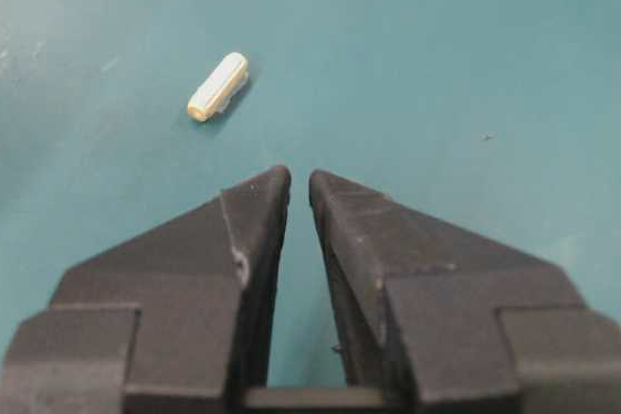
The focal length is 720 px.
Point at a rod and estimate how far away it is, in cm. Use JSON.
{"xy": [218, 85], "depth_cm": 20.4}
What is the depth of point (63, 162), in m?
0.190
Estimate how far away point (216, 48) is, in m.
0.218
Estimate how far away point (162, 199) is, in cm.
19.1
